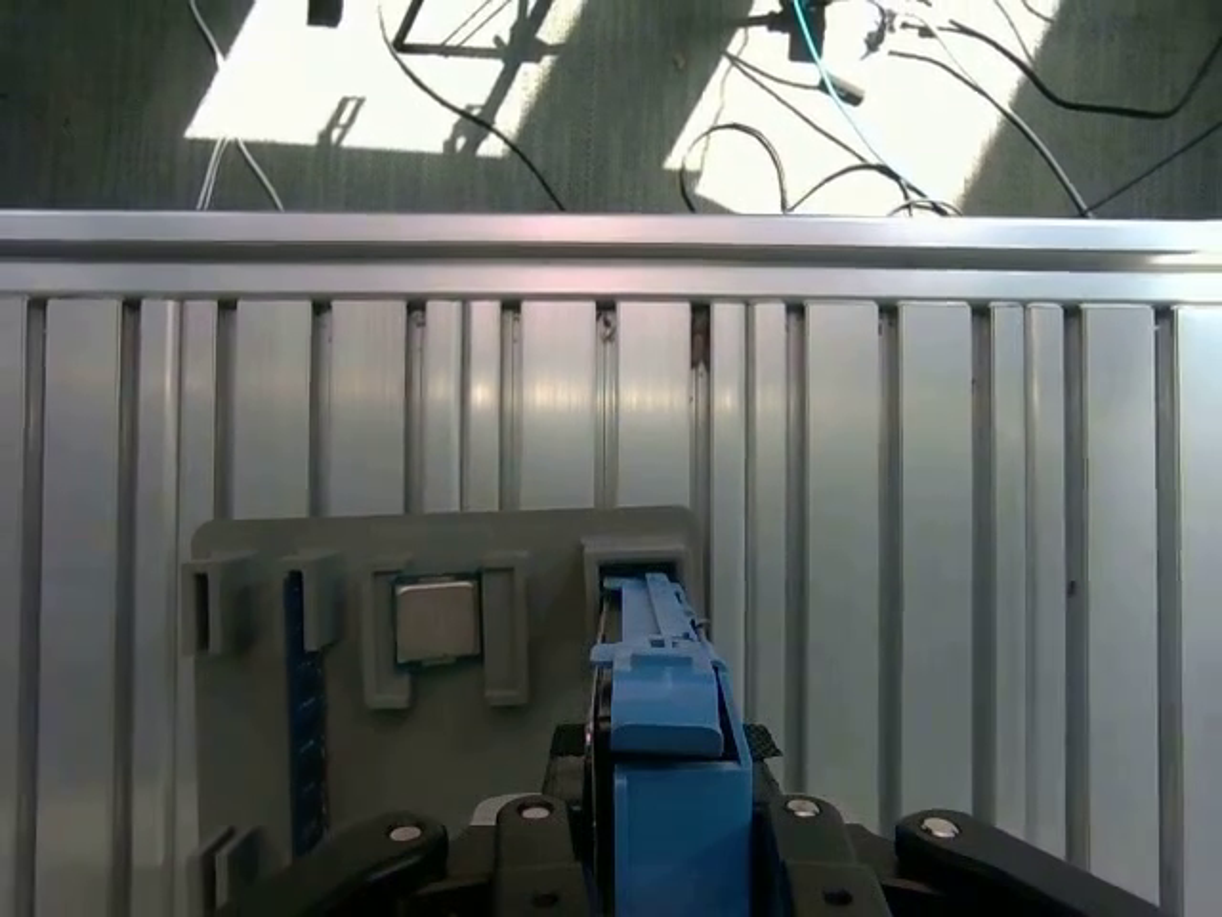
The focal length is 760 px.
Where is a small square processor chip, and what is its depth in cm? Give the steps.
Pixel: (438, 616)
Edges: (438, 579), (438, 663)
Size in the image = 663 - 579 = 84 px
True size ~ 3.3 cm
Distance from the camera = focal length * true size / size in the image = 760 * 3.3 / 84 = 29.9 cm
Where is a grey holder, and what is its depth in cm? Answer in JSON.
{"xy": [247, 765], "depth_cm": 30.3}
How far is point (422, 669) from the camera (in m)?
0.304
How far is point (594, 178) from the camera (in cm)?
117.0
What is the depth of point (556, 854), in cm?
9.8
